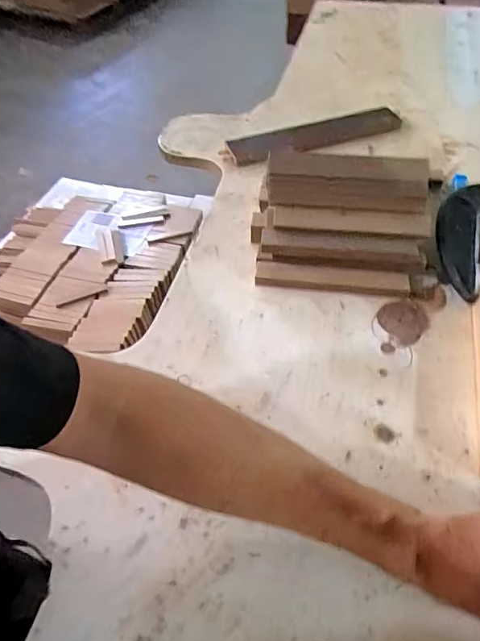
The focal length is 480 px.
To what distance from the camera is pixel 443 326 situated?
1.727 ft

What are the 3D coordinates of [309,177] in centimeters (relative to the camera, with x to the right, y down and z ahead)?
(7.9, -16.2, 54.3)

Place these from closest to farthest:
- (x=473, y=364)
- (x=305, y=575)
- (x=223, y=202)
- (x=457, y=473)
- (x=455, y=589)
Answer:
(x=455, y=589), (x=305, y=575), (x=457, y=473), (x=473, y=364), (x=223, y=202)

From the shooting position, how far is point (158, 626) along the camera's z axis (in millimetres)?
354

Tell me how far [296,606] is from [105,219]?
178.8 centimetres

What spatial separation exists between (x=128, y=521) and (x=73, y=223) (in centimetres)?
176.6

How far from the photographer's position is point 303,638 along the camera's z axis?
1.130 feet

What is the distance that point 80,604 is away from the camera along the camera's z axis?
0.367m

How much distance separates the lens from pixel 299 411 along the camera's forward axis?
1.534ft

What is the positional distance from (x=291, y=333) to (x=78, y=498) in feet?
0.883

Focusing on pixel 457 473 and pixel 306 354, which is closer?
pixel 457 473

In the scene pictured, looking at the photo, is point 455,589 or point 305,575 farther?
point 305,575

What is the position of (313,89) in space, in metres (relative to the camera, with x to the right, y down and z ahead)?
(0.169, -0.530, 1.099)

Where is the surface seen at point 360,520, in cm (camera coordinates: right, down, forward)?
(8.4, 14.0, 33.6)

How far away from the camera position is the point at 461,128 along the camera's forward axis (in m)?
0.739

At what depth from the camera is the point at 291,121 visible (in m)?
0.775

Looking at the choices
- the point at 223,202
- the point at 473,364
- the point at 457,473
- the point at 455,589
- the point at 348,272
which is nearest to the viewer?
the point at 455,589

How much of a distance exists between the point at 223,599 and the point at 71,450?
162mm

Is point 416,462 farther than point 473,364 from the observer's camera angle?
No

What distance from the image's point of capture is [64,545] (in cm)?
39.4

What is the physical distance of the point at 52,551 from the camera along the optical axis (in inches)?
15.40

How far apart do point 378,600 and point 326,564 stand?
0.140 ft

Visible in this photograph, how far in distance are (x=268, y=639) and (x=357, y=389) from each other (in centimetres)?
23.4
